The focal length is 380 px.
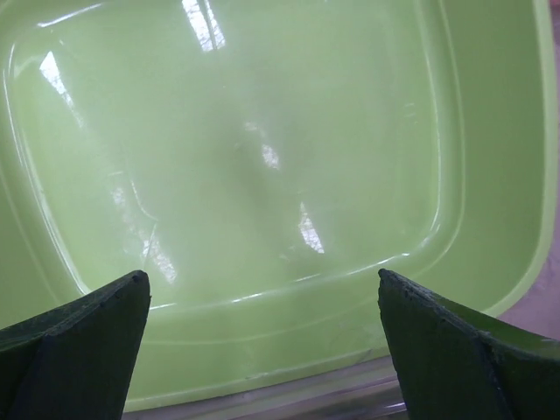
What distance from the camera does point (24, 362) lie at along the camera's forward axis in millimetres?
70

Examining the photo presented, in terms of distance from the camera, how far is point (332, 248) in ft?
0.98

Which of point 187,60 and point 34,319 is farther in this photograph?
point 187,60

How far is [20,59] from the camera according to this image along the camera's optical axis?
0.828 feet

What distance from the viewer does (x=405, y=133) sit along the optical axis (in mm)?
290

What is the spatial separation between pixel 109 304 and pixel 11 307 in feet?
0.60

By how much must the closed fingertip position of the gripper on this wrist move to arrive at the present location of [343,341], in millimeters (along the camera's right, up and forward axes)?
(48, -58, 100)

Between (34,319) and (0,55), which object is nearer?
(34,319)

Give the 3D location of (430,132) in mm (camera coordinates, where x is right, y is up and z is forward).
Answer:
(114, 59, 292)

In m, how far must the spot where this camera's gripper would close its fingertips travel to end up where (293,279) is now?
0.16

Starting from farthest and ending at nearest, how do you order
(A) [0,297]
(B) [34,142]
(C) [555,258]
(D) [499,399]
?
(C) [555,258], (B) [34,142], (A) [0,297], (D) [499,399]

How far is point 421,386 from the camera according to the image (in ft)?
0.36

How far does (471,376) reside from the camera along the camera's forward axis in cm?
8.3

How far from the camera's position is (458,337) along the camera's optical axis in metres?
0.09

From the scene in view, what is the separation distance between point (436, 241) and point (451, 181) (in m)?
0.05

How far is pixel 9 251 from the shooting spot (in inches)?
9.69

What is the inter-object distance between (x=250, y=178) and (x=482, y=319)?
0.21 meters

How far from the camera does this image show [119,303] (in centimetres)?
11.5

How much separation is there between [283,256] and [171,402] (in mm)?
126

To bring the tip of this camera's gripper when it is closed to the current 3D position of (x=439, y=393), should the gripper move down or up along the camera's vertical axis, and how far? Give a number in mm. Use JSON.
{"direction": "down", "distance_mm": 19}

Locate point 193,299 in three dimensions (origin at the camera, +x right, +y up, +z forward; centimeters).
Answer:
(-6.8, -7.0, 29.4)

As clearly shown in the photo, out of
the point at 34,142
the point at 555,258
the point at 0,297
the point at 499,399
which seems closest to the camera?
the point at 499,399

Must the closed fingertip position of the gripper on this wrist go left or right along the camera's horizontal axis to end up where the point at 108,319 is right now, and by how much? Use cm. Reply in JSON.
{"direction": "left", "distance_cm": 4.3}

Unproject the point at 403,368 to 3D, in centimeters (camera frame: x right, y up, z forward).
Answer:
(4.0, -5.1, 12.2)

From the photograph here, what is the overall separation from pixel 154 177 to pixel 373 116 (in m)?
0.17

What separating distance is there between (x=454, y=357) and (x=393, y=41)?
0.814ft
